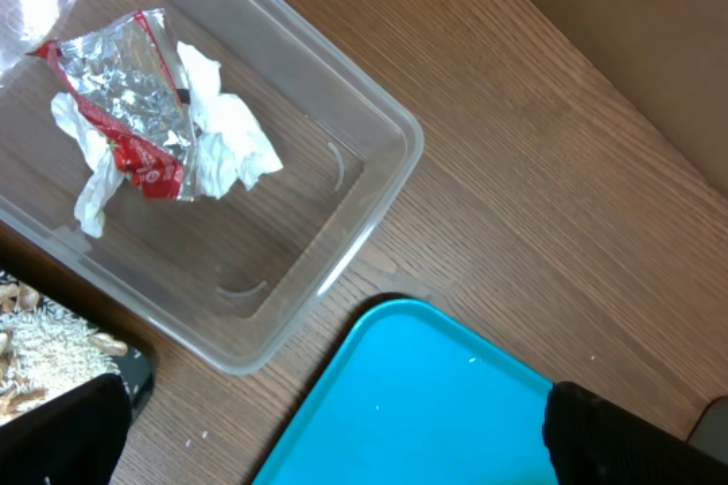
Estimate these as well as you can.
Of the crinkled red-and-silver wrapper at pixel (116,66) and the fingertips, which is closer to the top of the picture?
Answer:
the crinkled red-and-silver wrapper at pixel (116,66)
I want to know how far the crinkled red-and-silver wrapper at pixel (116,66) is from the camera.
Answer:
27.0 cm
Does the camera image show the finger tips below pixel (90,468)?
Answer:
no
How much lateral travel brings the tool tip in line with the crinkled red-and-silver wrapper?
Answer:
left: 13.8 cm
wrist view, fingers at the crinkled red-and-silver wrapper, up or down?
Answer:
up
